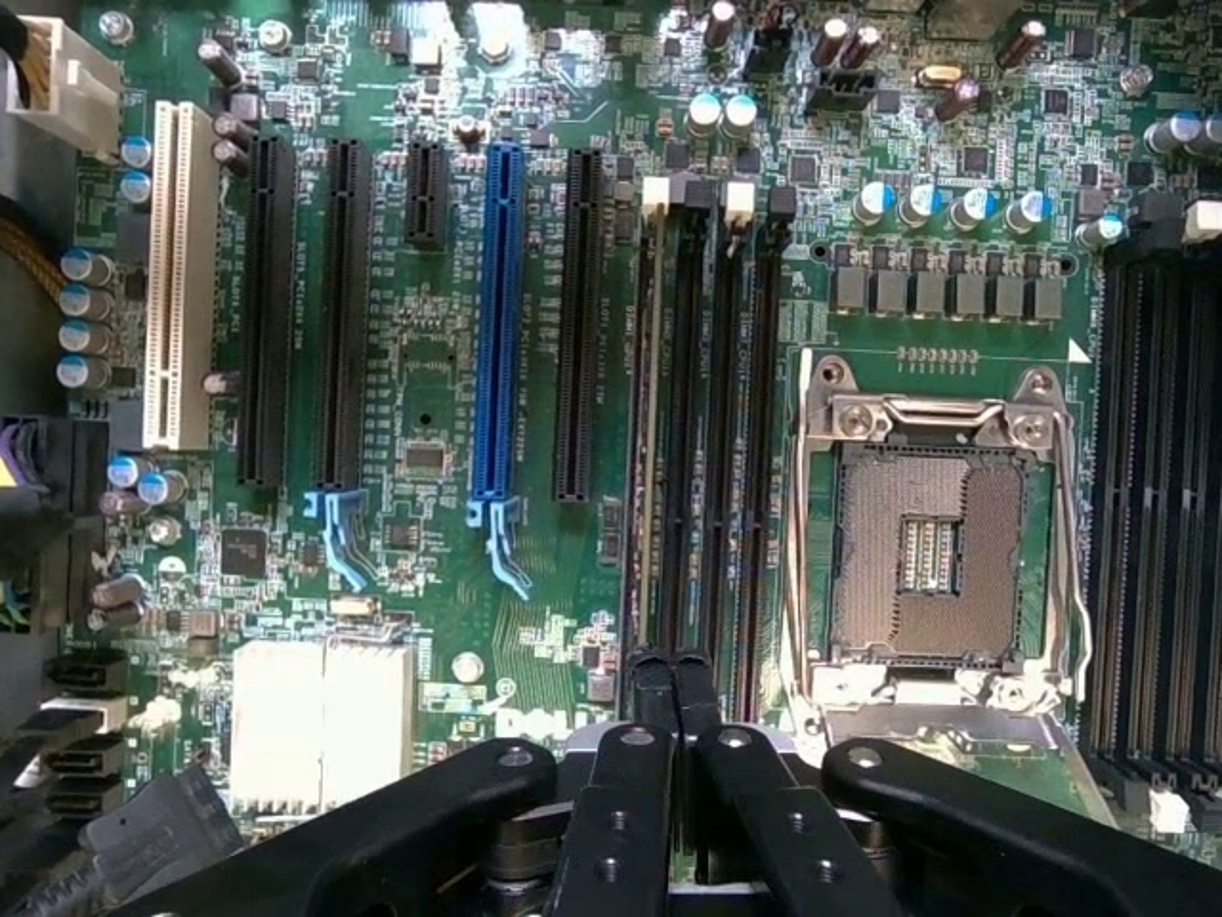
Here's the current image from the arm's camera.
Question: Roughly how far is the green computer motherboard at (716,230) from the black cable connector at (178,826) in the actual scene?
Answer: 18.4 centimeters

